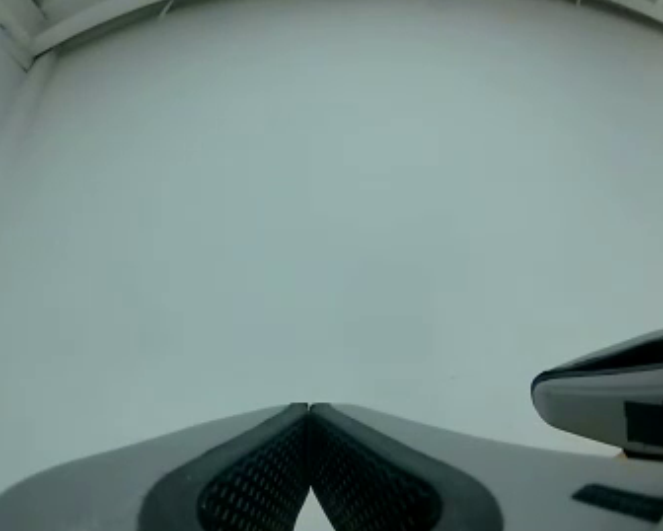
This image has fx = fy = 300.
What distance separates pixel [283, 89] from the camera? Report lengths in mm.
About 882 millimetres.
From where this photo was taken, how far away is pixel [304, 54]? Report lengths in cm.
About 93.9 centimetres.
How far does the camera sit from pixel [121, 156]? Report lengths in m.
About 0.793 metres.
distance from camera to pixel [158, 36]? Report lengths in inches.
About 38.5 inches.
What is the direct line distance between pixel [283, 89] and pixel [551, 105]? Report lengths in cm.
About 100.3 centimetres.
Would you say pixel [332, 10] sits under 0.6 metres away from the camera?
No.
